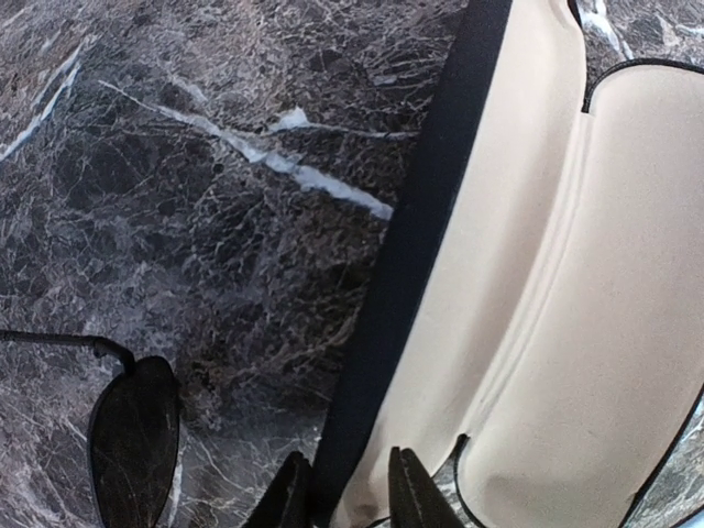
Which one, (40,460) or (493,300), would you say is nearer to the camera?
(493,300)

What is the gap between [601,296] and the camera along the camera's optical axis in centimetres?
10.1

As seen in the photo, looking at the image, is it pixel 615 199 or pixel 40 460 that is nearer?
pixel 615 199

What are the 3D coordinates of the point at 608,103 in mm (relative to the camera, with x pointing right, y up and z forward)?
(91, 55, 98)

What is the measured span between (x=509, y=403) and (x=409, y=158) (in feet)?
0.274

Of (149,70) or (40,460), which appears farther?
(40,460)

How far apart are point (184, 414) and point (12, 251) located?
0.102m

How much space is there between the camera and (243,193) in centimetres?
11.1

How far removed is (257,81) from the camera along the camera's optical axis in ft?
0.350

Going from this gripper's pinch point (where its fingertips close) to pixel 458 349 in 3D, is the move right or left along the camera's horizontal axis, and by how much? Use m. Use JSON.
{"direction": "right", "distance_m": 0.032}

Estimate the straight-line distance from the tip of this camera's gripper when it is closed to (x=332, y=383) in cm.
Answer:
3.0

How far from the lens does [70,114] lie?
11.0 centimetres

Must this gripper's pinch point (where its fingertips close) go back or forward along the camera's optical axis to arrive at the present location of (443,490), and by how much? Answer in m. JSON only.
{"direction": "forward", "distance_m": 0.020}

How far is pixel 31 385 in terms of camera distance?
0.124 m

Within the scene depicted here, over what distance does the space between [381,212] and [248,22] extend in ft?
0.254

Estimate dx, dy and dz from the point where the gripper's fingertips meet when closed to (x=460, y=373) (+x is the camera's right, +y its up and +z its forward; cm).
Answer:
(3.3, 2.1, 1.5)

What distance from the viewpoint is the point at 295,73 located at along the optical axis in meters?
0.106

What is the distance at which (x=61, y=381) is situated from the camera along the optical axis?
12.2 centimetres

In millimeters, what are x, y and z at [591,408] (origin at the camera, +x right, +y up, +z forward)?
(82, -47, 100)

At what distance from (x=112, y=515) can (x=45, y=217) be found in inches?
4.32

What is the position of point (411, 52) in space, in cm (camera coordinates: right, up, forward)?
(2.2, 6.6, 10.4)

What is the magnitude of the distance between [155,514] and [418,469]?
3.49 inches

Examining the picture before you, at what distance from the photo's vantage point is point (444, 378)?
107 mm

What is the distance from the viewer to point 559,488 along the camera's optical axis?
0.328ft

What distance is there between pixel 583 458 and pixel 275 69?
16.3 cm
